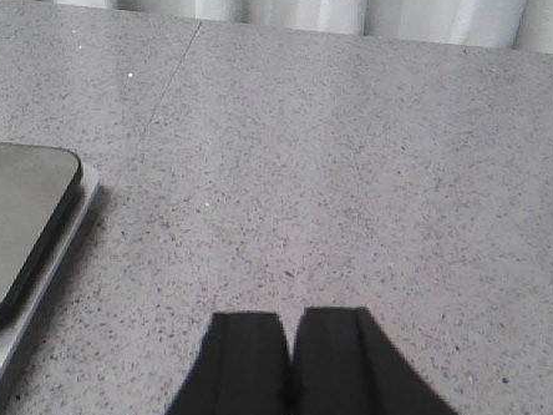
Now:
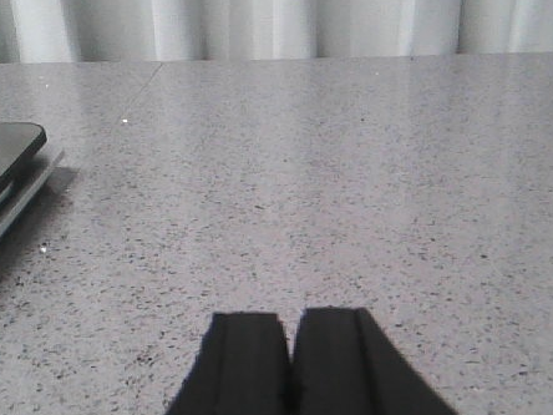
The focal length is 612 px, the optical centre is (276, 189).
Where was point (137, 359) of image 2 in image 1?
out of view
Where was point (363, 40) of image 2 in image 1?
[415, 19]
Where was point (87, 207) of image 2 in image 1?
[120, 251]
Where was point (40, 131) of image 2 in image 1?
[77, 166]
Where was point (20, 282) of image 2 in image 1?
[54, 355]
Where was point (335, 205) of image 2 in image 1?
[364, 281]
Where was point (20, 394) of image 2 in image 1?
out of view
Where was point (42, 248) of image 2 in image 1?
[76, 308]
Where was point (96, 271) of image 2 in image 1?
[126, 348]
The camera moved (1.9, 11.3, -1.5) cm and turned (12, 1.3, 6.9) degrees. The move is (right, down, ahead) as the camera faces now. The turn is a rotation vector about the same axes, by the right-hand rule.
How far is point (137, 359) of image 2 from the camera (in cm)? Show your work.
Match in image 1: out of view, so can't triangulate
Depth by eye ≈ 24.4 cm
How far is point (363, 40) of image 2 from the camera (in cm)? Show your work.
Match in image 1: (415, 19)
Lens distortion: small
With the camera's turn undone = (415, 19) rotated by (-12, -1.3, -6.9) degrees = (383, 138)
Shift in y = 138 − 40 = 98 px
Pixels from centre = 138 − 189 = -51 px
Depth = (focal length × move down − pixels from centre × move ahead) / shift = (612 × 11.3 − (-51) × (-1.5)) / 98 = (6915.6 − 76.5) / 98 = 6839.1 / 98 = 69.8 cm
